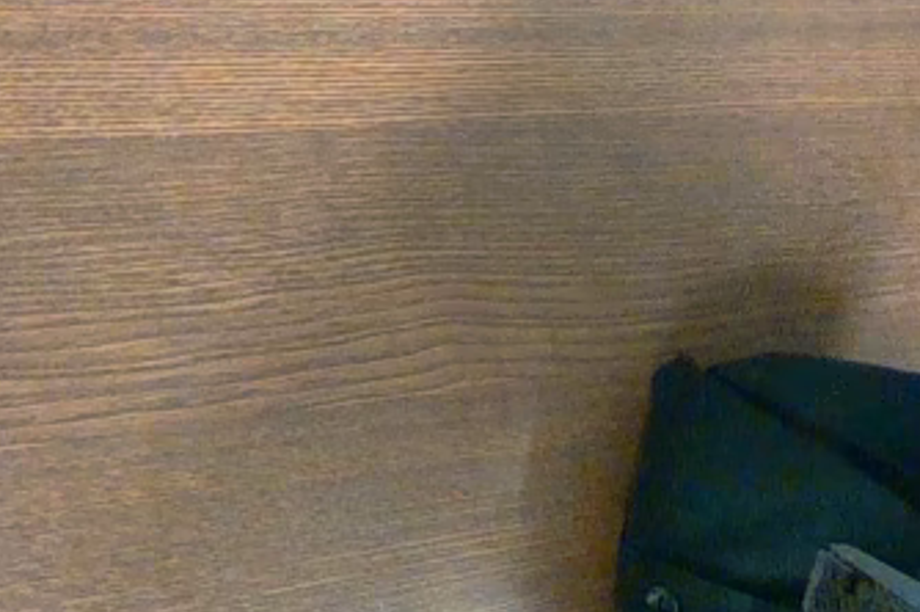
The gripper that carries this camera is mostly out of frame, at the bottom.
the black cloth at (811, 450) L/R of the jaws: right
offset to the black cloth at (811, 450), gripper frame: 150 mm right, then 115 mm down, then 180 mm forward
